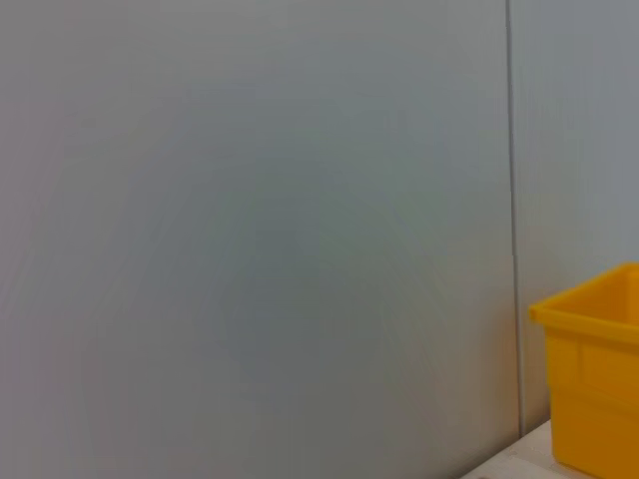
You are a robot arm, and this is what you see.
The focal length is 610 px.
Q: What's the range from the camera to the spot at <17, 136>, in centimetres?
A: Approximately 23.3 centimetres.
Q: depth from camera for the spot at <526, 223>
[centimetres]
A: It's about 47.1 centimetres away.
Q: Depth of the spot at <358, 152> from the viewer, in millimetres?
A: 345 millimetres, roughly.
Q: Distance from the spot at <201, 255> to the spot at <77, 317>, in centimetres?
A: 6.1 centimetres or so.
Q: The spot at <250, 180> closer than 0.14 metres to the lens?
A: no
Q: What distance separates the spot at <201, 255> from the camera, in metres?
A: That's 0.288 metres.
